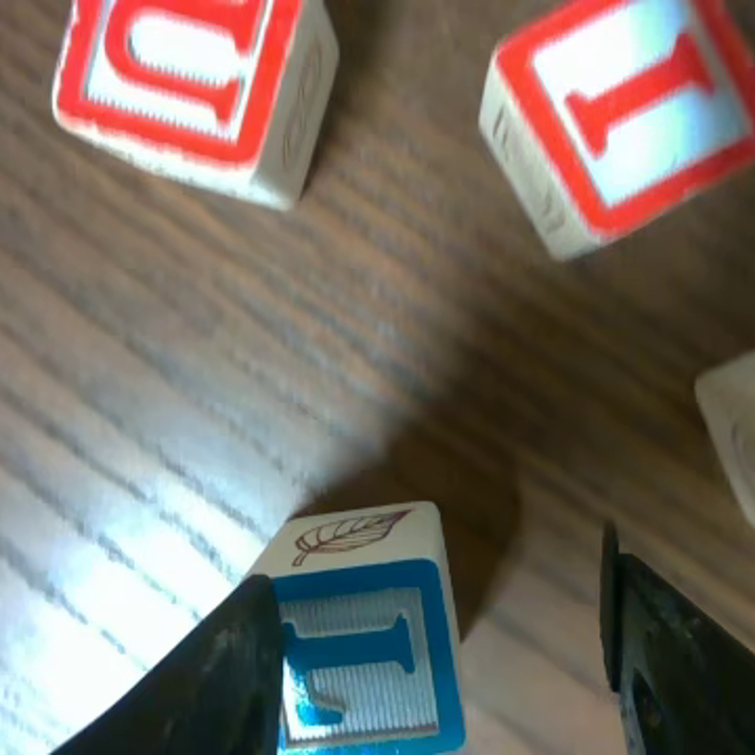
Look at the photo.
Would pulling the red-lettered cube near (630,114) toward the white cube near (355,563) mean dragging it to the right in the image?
No.
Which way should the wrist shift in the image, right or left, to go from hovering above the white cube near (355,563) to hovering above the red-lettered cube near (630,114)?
Right.
